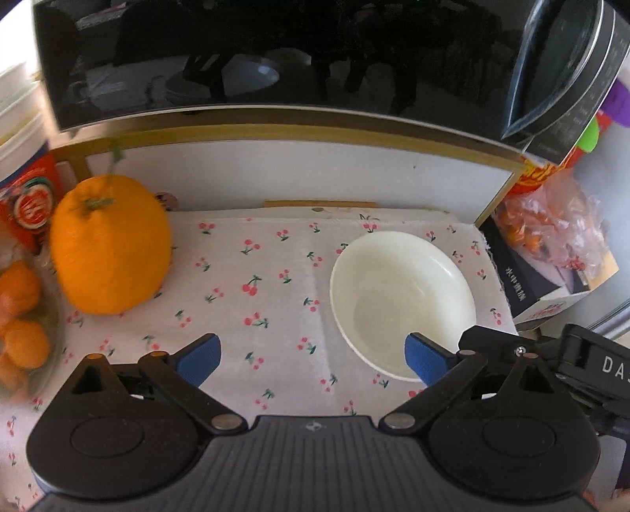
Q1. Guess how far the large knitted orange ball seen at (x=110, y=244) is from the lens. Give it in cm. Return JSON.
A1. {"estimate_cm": 14.1}

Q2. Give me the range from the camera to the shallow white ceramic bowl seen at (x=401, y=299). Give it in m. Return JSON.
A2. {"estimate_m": 0.239}

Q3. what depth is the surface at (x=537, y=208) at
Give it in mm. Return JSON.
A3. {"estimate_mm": 398}

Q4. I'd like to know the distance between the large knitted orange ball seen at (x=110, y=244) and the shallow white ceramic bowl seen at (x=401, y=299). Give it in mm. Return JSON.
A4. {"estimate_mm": 220}

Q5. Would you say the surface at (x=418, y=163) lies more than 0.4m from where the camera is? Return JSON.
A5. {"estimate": false}

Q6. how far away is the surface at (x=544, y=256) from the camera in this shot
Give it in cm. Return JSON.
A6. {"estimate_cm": 40.2}

